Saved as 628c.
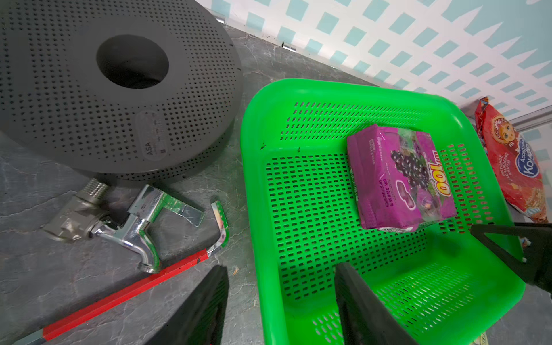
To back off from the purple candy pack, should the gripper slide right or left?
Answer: left
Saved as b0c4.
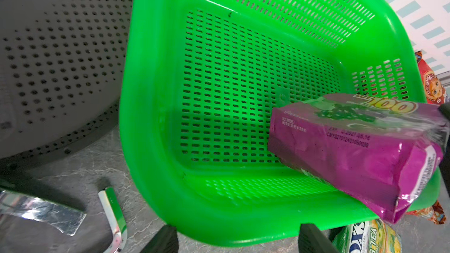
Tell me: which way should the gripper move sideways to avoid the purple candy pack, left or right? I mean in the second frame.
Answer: left
